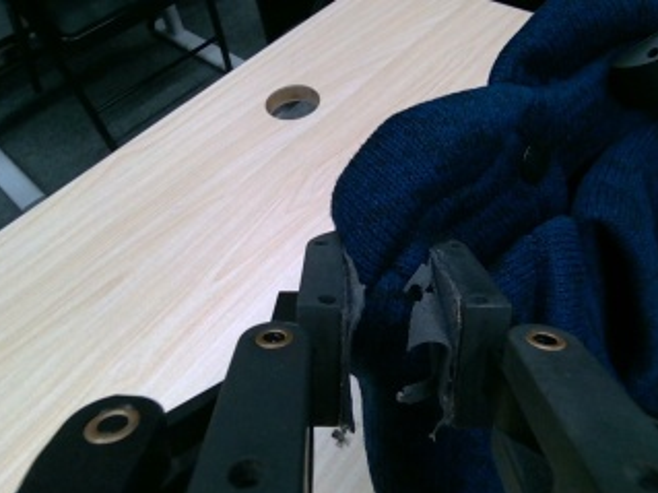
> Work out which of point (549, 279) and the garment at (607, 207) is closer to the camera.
point (549, 279)
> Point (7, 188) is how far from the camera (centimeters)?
133.2
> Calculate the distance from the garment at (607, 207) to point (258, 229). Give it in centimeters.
24.3
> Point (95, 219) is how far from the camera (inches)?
13.7
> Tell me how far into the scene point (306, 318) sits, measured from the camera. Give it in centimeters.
7.7
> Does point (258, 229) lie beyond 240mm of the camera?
yes
